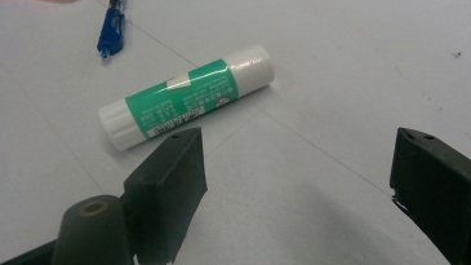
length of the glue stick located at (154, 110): 9.6 cm
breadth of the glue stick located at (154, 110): 2.4 cm
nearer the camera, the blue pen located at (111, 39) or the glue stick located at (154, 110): The glue stick
